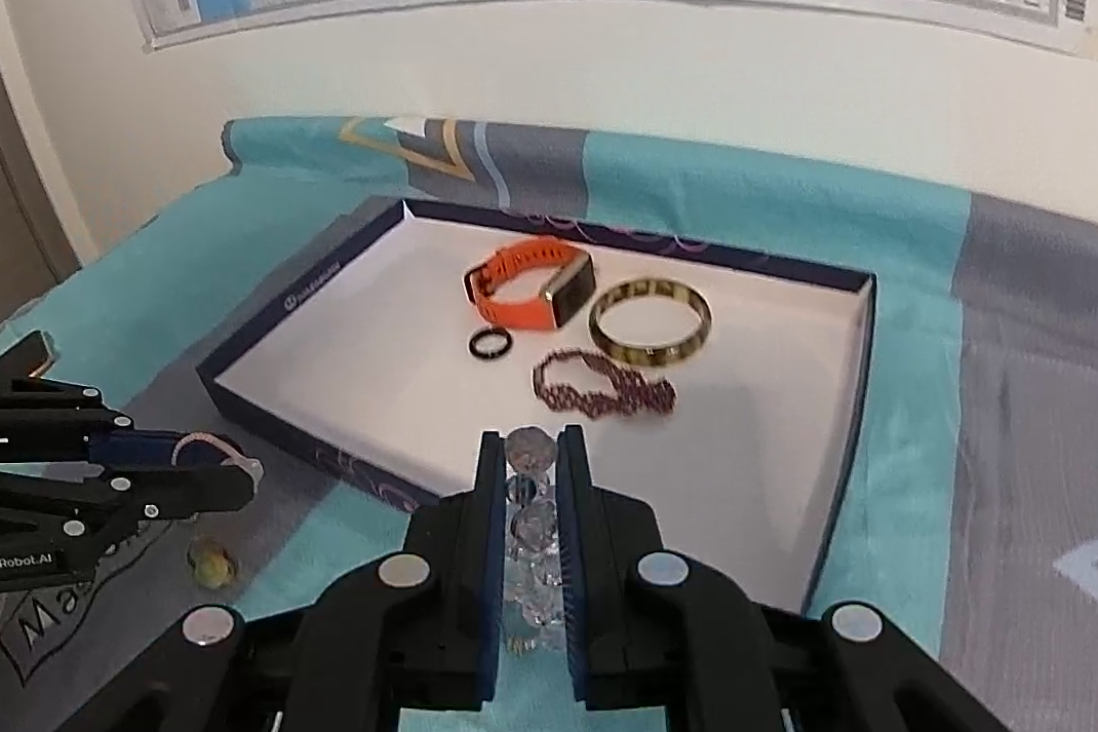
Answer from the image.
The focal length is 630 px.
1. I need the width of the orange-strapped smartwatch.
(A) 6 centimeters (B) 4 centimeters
A
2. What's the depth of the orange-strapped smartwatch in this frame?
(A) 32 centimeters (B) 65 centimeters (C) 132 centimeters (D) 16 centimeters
A
